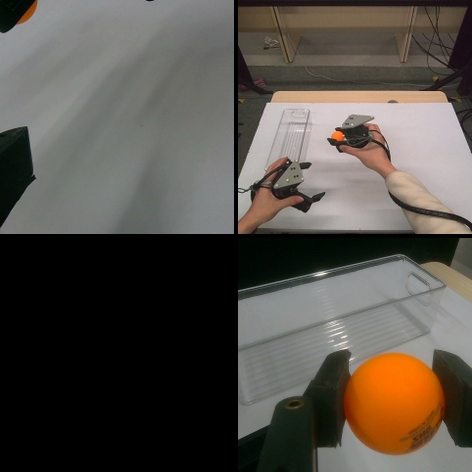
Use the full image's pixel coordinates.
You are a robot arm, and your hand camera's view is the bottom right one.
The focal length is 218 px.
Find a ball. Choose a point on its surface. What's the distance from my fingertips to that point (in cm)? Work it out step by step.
Where the fingertips would meet: pixel (388, 364), depth ~ 11.2 cm
Ball: pixel (393, 401), depth ~ 7.4 cm
Ahead = object depth - fingertip depth = 7.4 - 11.2 = -3.8 cm
Right of the fingertips ~ -0.1 cm
Down from the fingertips ~ 1.0 cm
Total distance = sqrt(ahead**2 + right**2 + down**2) = sqrt((-3.8)**2 + (-0.1)**2 + 1.0**2) = 3.9 cm
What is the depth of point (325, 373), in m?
0.08
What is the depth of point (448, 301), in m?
0.36
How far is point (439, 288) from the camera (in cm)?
25.0
